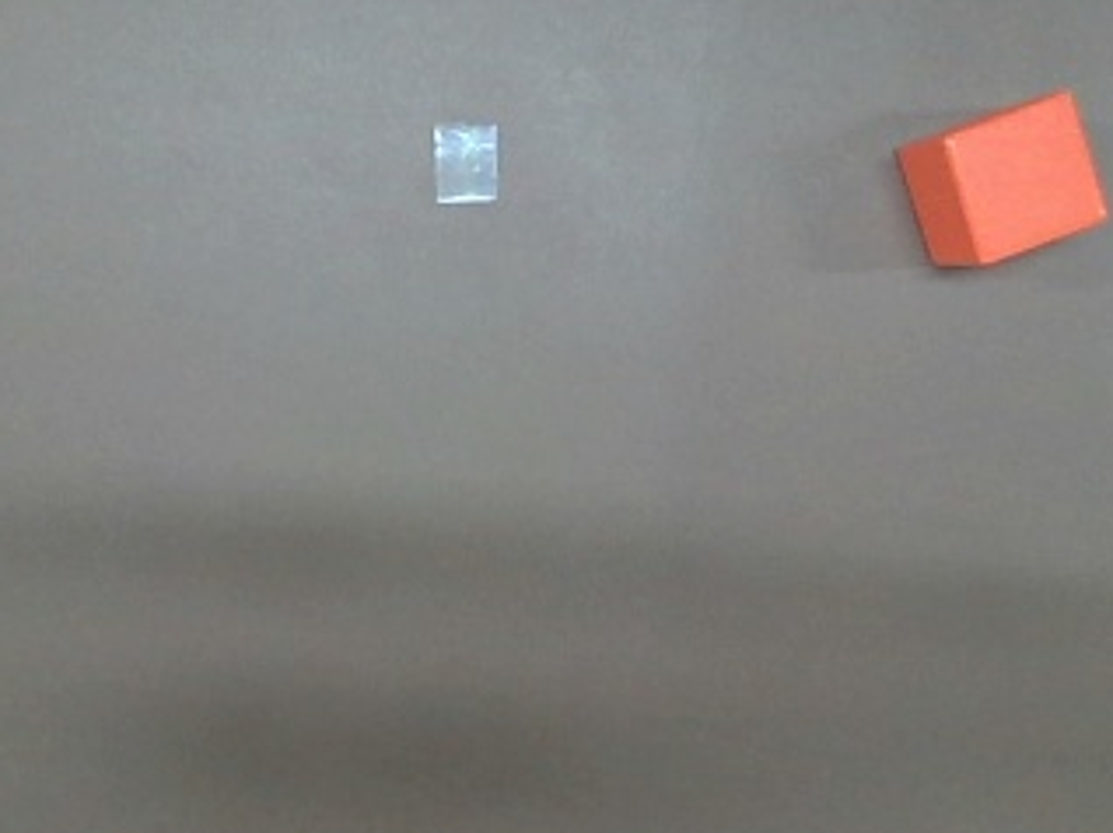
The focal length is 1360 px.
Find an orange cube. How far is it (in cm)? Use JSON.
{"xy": [1002, 183], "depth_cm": 48.2}
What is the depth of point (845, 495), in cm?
54.7
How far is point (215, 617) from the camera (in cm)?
55.4
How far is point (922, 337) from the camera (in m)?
0.54
